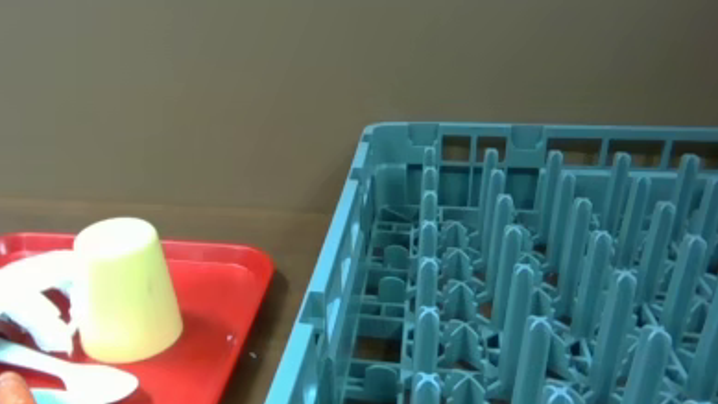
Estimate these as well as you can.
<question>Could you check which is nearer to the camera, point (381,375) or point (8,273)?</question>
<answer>Point (381,375)</answer>
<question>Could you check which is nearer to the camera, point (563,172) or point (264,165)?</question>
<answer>Point (563,172)</answer>
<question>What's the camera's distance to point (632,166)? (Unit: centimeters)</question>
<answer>57.9cm</answer>
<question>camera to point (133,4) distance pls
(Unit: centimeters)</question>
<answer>57.2cm</answer>
